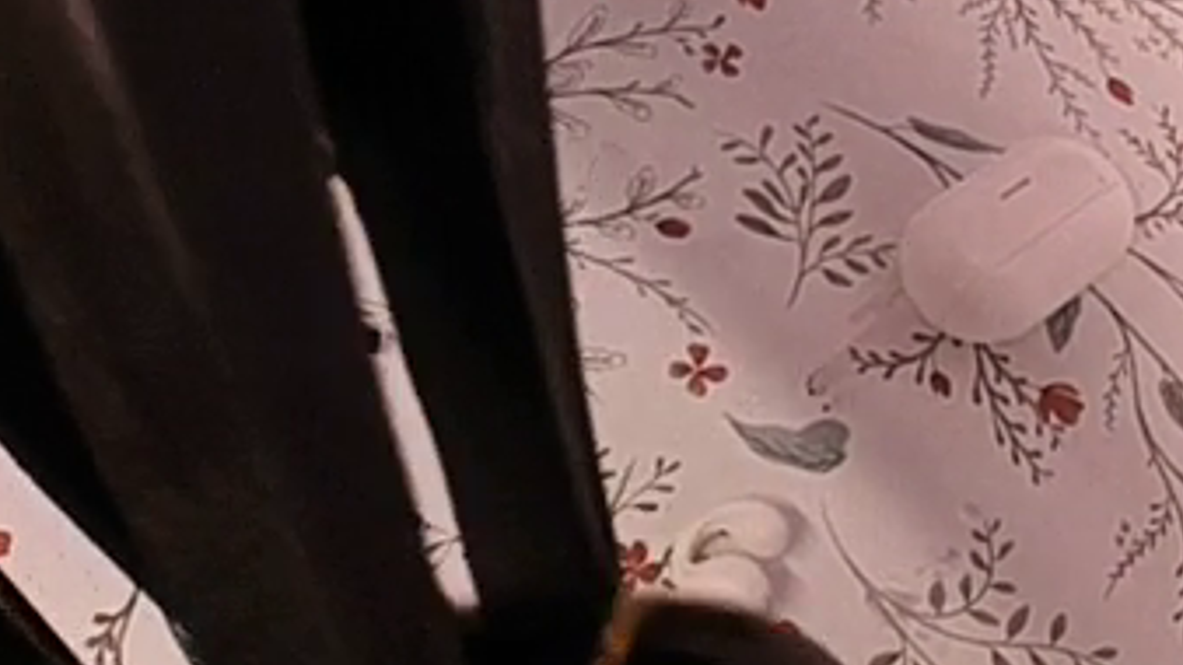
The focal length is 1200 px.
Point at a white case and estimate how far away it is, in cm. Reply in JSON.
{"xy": [1016, 236], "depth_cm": 27.4}
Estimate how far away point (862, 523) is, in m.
0.262
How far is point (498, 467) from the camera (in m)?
0.080
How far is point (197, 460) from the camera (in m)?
0.044
